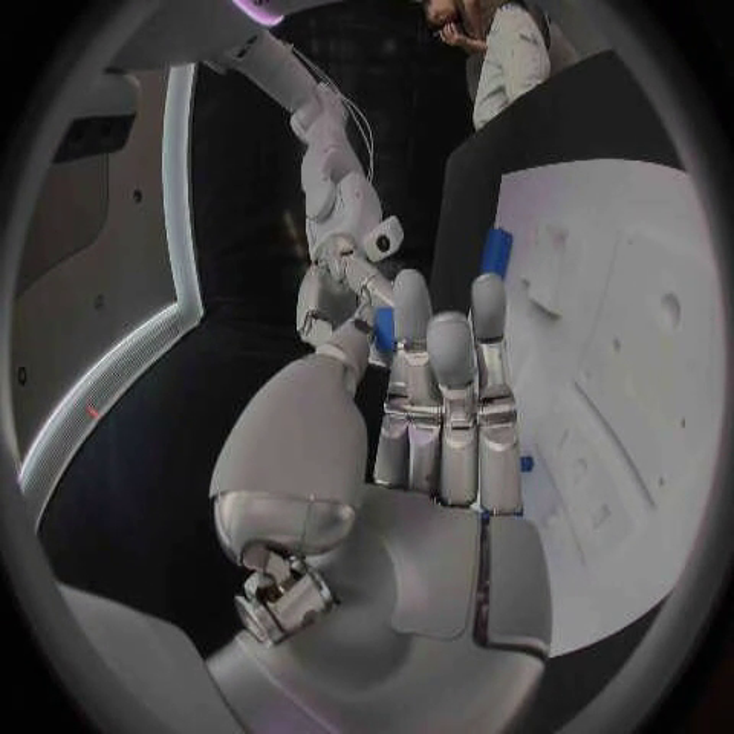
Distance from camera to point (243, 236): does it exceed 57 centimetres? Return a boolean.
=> True
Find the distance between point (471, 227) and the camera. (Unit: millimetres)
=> Roughly 351 millimetres.
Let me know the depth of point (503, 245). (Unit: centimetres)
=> Around 21.8 centimetres.
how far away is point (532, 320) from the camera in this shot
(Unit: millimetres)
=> Roughly 185 millimetres from the viewpoint.
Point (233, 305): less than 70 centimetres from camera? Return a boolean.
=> False
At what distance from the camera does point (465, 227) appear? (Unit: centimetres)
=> I'd say 38.2 centimetres.
